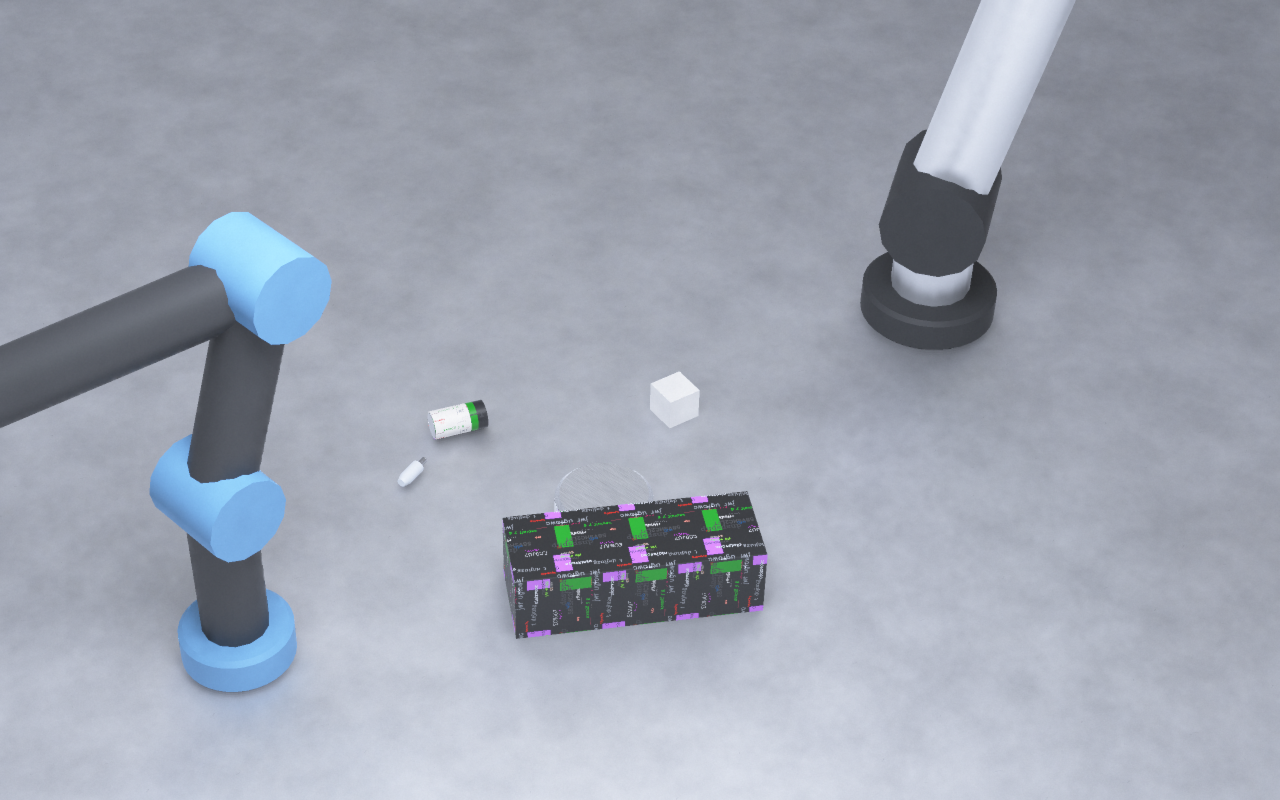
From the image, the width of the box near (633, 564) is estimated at 0.1 m.
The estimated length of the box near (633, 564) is 0.2 m.
